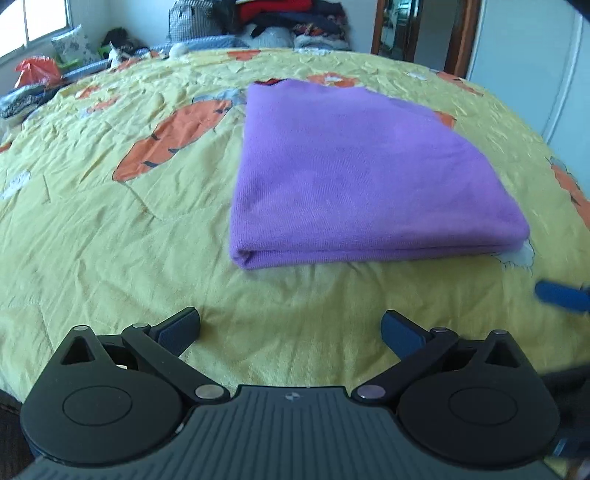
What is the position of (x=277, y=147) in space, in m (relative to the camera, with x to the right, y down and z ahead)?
(-0.011, -0.079, 0.207)

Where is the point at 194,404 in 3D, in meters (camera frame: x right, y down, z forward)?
(-0.023, 0.037, 0.055)

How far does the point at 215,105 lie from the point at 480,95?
63.0 cm

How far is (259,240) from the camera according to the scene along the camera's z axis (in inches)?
6.11

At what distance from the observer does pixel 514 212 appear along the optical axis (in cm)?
16.9

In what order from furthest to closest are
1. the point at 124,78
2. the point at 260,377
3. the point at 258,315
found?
the point at 124,78
the point at 258,315
the point at 260,377

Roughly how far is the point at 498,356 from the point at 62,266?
270mm

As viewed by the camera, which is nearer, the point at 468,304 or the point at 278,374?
the point at 278,374

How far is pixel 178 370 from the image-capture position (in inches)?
2.61

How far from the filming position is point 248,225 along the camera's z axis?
163 mm

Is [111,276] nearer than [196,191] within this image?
Yes

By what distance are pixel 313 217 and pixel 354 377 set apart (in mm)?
95

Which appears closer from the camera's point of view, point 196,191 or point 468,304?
point 468,304

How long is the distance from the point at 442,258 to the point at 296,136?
0.486 feet

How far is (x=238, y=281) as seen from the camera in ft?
0.520

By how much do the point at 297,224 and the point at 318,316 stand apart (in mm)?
55

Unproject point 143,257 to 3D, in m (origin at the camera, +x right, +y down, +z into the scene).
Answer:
(-0.101, 0.006, 0.170)

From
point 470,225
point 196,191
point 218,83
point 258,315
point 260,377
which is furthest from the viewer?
point 218,83

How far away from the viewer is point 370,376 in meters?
0.125

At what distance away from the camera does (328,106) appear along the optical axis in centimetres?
25.3

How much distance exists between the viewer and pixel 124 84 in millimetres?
455

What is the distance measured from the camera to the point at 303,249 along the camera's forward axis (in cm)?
16.1

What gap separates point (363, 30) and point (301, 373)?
103.41 inches
